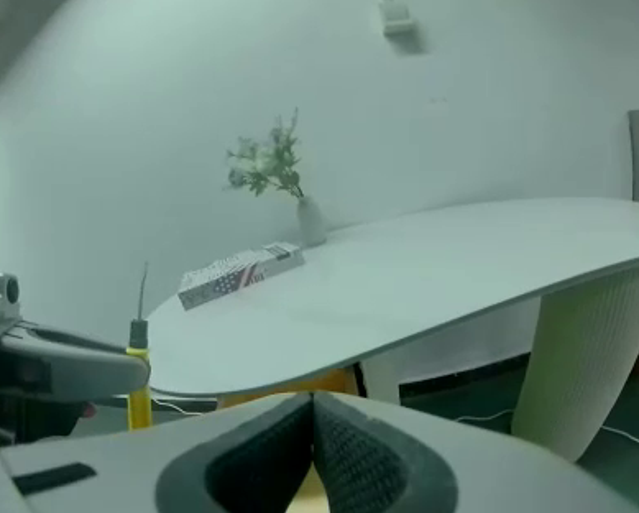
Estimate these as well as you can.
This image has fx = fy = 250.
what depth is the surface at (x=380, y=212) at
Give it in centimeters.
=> Approx. 72.4 centimeters
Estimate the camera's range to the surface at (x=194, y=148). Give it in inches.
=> Approx. 27.3 inches
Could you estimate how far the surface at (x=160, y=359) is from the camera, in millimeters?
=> Approx. 270 millimeters
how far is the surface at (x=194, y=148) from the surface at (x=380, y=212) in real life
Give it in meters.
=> Approx. 0.604 meters
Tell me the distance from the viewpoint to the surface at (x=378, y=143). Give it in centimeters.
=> Approx. 66.6 centimeters
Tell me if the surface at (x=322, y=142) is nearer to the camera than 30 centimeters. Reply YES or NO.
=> NO
